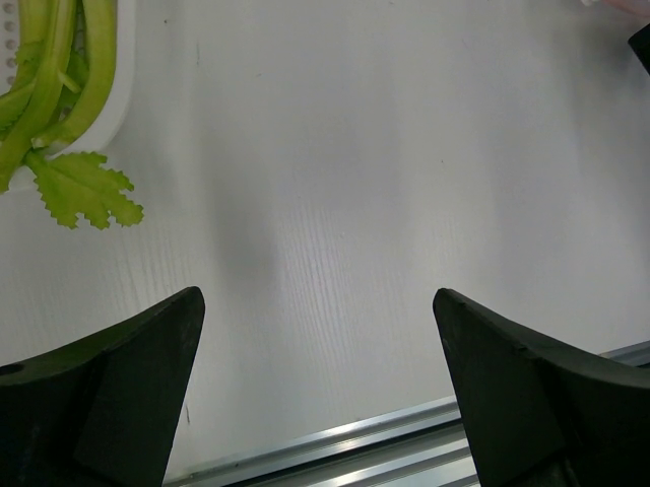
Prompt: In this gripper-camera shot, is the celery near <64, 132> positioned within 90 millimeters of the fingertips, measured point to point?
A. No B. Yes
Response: A

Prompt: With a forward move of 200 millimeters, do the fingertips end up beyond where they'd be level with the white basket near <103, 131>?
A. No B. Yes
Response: B

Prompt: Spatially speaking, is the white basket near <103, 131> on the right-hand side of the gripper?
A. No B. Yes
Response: A

